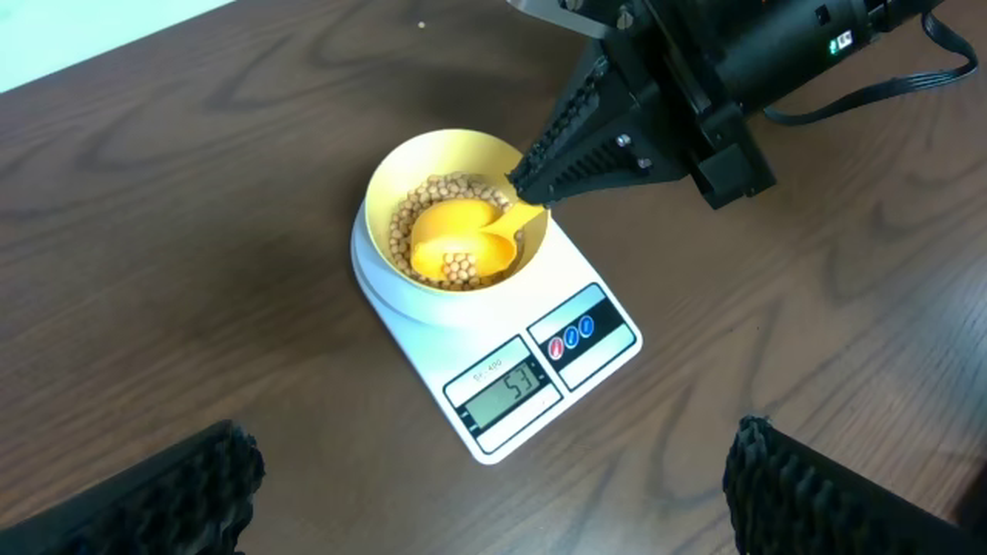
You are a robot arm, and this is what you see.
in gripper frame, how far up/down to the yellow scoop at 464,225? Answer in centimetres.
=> Down by 2.6 centimetres
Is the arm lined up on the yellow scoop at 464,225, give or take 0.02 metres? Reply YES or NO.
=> NO
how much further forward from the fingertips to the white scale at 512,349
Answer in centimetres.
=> 22.6 centimetres
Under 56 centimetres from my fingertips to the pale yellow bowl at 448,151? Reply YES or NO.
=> YES
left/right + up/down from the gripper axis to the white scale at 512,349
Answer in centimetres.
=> Right by 1.1 centimetres, down by 12.9 centimetres
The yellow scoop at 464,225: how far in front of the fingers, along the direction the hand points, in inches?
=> 7.7 inches
